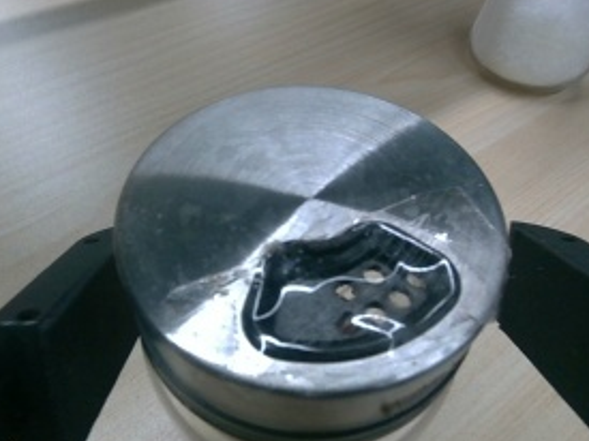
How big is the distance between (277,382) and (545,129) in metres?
0.274

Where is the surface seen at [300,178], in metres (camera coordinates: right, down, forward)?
(0.001, -0.009, 0.098)

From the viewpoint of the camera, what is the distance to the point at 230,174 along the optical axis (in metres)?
0.082

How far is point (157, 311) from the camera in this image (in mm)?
66

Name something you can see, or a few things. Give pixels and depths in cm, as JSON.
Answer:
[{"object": "jar", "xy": [311, 264], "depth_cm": 8.7}]

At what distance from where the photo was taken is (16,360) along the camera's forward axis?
2.53 inches

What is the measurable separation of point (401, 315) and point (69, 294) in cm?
5.5

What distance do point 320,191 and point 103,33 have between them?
298mm

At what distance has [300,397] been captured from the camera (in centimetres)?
7.4

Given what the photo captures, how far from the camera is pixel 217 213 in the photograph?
77mm

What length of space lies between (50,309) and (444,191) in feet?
0.243

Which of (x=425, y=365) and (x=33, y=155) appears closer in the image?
(x=425, y=365)

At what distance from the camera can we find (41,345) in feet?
0.208

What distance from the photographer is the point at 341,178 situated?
0.322ft

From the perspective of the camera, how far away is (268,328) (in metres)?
0.077

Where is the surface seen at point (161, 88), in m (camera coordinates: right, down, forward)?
(-0.084, -0.083, 0.290)

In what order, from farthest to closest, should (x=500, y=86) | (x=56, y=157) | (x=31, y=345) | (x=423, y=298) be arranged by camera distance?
(x=500, y=86) → (x=56, y=157) → (x=423, y=298) → (x=31, y=345)

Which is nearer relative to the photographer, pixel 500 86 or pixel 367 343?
pixel 367 343
